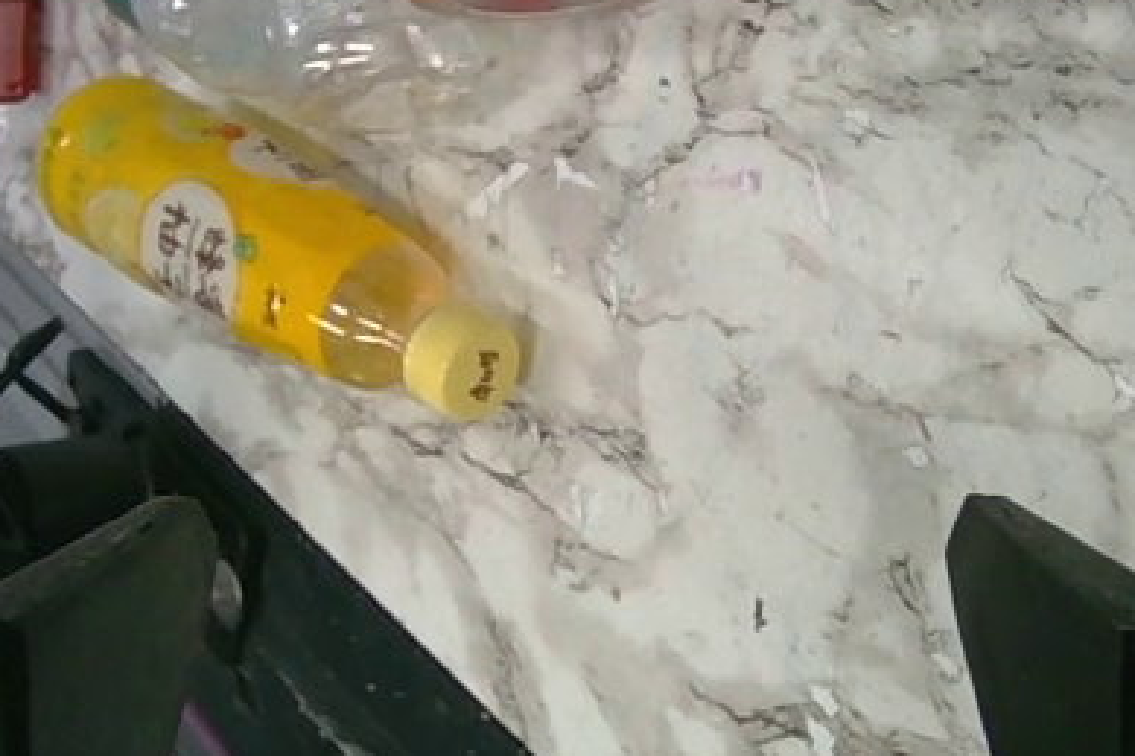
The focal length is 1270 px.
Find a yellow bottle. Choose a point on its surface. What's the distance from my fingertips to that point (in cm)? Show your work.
Where the fingertips would meet: at (572, 518), depth ~ 14.9 cm
Yellow bottle: at (205, 205), depth ~ 39.3 cm
Forward = object depth - fingertip depth = 39.3 - 14.9 = 24.4 cm
Right of the fingertips ~ -12.5 cm
Down from the fingertips ~ -6.7 cm
Total distance = sqrt(forward**2 + right**2 + down**2) = sqrt(24.4**2 + (-12.5)**2 + (-6.7)**2) = 28.2 cm
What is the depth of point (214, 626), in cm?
53.4
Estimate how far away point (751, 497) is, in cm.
31.3
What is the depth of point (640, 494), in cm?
34.2
